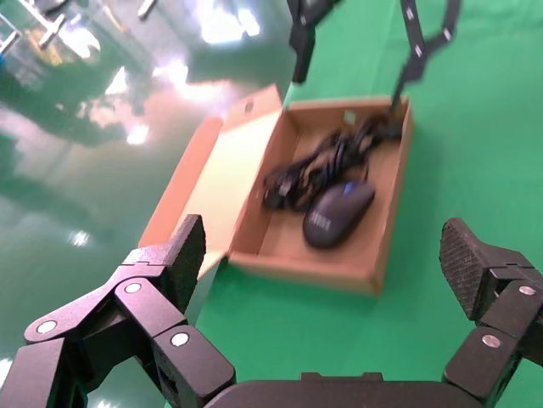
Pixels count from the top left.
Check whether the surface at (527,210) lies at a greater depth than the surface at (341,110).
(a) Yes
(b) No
(b)
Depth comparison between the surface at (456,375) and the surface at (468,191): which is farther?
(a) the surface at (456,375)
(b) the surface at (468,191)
(b)
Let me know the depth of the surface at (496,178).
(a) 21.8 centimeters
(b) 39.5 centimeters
(b)
